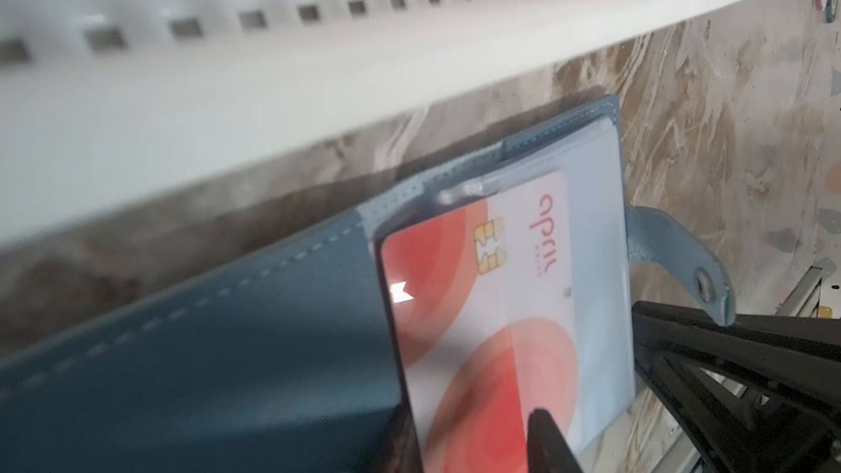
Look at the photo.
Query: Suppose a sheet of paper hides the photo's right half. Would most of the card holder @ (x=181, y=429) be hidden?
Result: no
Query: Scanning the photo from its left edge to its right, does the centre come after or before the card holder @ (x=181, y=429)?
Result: after
